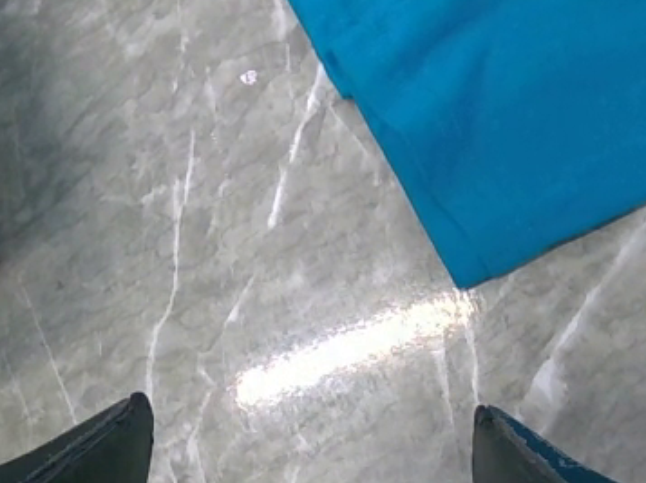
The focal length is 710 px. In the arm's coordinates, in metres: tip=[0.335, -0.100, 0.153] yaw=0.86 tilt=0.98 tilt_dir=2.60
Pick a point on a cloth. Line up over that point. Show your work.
Cloth: at (551, 60)
Going straight down, the gripper lands at: (408, 405)
Gap right in the image ~ 0.056 m
Gap up in the image ~ 0.134 m
Image right, in the arm's axes = (cos(yaw), sin(yaw)) = (cos(0.86), sin(0.86)) = (0.652, 0.758)
Image up, in the arm's axes = (-sin(yaw), cos(yaw)) = (-0.758, 0.652)
Move = gap right * image right + gap up * image up = 0.056 * (0.652, 0.758) + 0.134 * (-0.758, 0.652) = (-0.065, 0.130) m
New position = tip + move = (0.335, -0.100) + (-0.065, 0.130) = (0.270, 0.030) m
Length of the move = sqrt((-0.065)**2 + 0.130**2) = 0.145 m
Lined up to begin with (within 0.02 m)? 0.145 >= 0.02, so no
